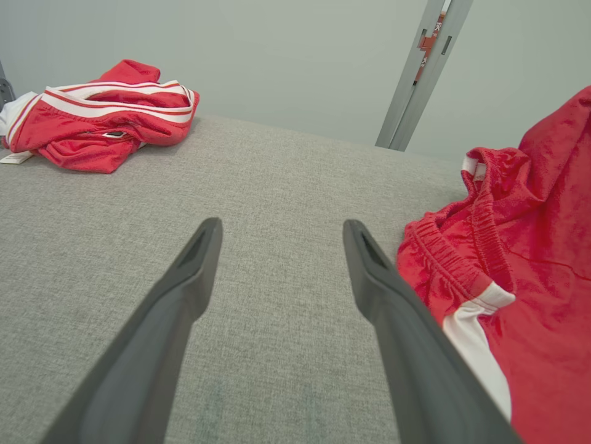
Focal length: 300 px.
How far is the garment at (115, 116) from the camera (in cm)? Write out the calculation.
Real size ≈ 19.5 cm
Edge pixels: (13, 151), (191, 91)
Apparent size = sqrt((191 - 13)^2 + (151 - 91)^2) = 188 px
Distance from the camera = focal length * real size / apparent size = 300 * 19.5 / 188 = 31.1 cm
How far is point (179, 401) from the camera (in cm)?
14.8
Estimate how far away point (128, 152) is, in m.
0.300
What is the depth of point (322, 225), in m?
0.255
